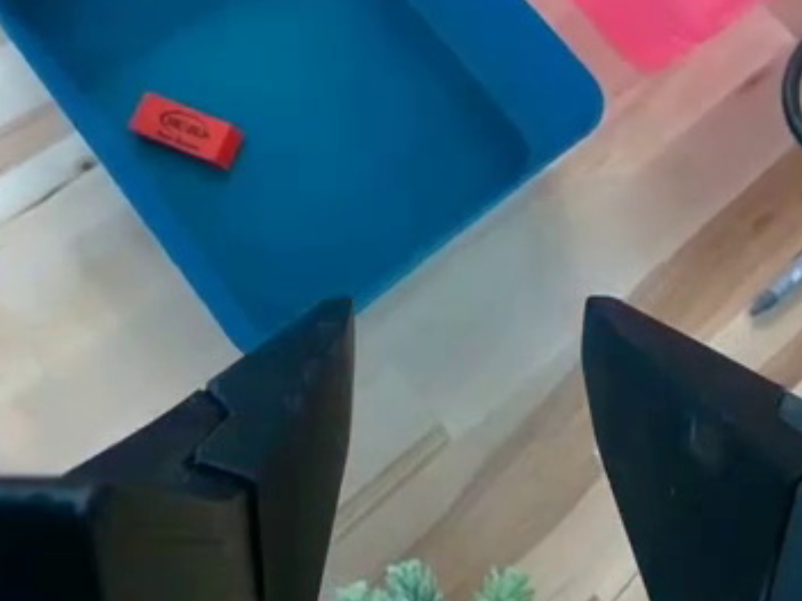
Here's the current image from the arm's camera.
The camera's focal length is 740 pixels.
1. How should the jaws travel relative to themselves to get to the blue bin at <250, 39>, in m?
left: 0.094 m; up: 0.006 m; forward: 0.283 m
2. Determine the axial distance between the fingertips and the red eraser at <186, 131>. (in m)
0.240 m
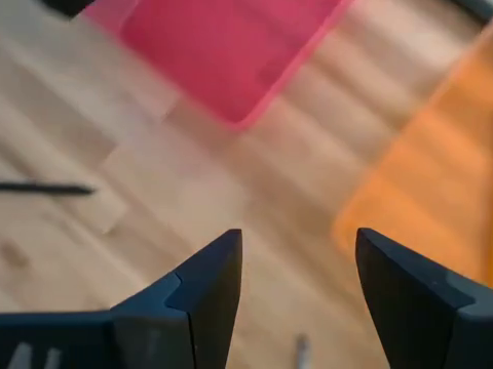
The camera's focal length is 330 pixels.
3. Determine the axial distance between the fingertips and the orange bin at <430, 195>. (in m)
0.209 m
